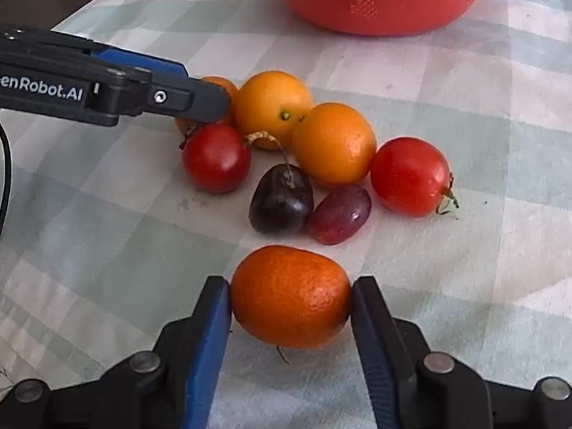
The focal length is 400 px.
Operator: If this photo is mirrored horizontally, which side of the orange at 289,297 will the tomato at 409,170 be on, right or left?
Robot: Left
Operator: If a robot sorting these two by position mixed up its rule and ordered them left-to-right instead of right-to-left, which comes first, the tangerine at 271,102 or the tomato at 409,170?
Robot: The tangerine
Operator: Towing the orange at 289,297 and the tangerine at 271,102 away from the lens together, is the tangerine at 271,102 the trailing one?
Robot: No
